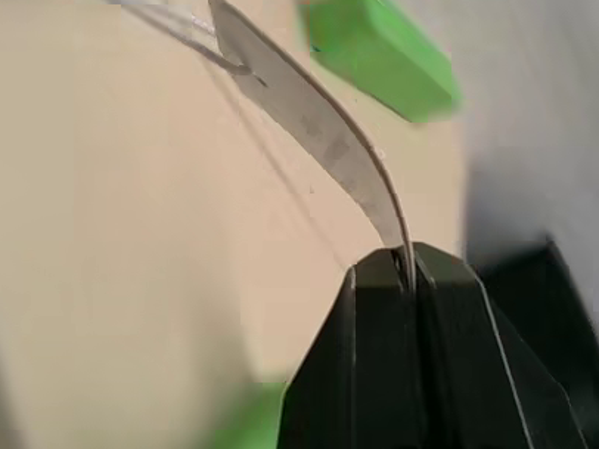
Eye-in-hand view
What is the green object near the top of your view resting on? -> On the beige surface.
Report the point-to-point distance between the point at x=589, y=231 and the thin white paper tag seen at x=314, y=145. (in inches) Just the number. -> 31.9
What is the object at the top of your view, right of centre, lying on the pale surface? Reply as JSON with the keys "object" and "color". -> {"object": "block", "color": "green"}
Camera distance of the point at x=589, y=237 (inches)? Just the number. -> 31.2
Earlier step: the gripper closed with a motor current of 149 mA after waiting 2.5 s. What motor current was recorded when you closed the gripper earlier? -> The recorded motor current was 149 mA.
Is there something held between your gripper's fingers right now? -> Yes, your view shows something thin held between the dark fingers.
